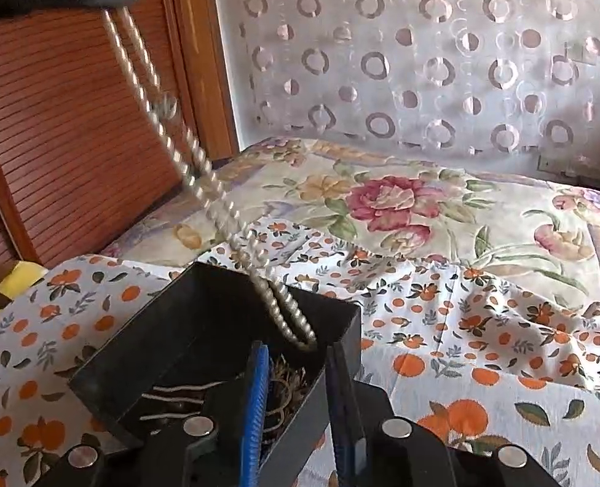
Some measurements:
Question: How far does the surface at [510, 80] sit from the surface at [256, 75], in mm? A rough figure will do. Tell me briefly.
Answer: About 1388 millimeters apart.

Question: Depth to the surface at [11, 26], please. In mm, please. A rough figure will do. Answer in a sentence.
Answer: Its depth is about 575 millimeters.

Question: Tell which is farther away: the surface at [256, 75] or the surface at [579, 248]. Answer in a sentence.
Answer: The surface at [256, 75] is farther.

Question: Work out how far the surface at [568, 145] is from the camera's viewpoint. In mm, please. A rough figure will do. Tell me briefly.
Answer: About 1466 millimeters from the camera.

